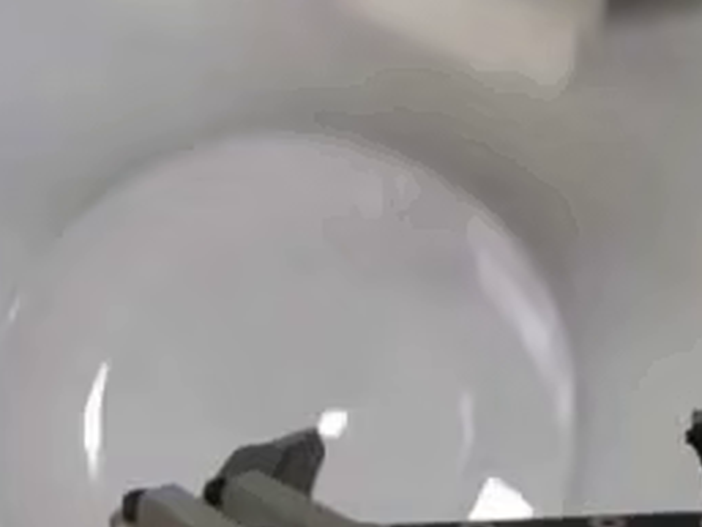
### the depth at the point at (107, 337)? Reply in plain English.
The point at (107, 337) is at a depth of 19.1 inches.

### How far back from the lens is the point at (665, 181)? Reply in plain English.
The camera sees the point at (665, 181) at a depth of 20.8 inches.

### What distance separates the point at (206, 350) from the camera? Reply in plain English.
By my estimate, the point at (206, 350) is 19.5 inches from the camera.

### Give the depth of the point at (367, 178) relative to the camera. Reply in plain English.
The point at (367, 178) sits 19.2 inches from the camera.

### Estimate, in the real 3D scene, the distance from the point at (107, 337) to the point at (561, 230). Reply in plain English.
The distance from the point at (107, 337) to the point at (561, 230) is 10.1 inches.

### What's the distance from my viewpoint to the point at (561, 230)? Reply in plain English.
In this image, the depth of the point at (561, 230) is roughly 20.5 inches.

